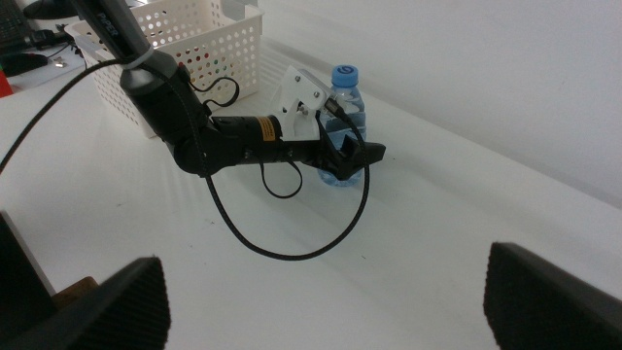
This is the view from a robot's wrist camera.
Give the depth of pixel (43, 313) relative to the camera. Report lengths in centimetres.
Answer: Estimated at 44.2 cm.
How far does the dustbin seen at (194, 39) lie from the point of view of this shot (centimetres)?
Answer: 66.1 cm or so.
What depth would a depth sensor at the camera report for pixel (283, 198) (centimetres)?
Answer: Around 58.7 cm.
depth of the bottle seen at (346, 105)
Report lengths in centimetres.
Answer: Approximately 53.3 cm.
Checking: how far is the dustbin seen at (194, 39) from the bottle seen at (346, 105) (centimetres)?
Answer: 27.8 cm
In this picture, how far from the camera is pixel (403, 17) (centimetres)?
Answer: Somewhere near 74.8 cm.
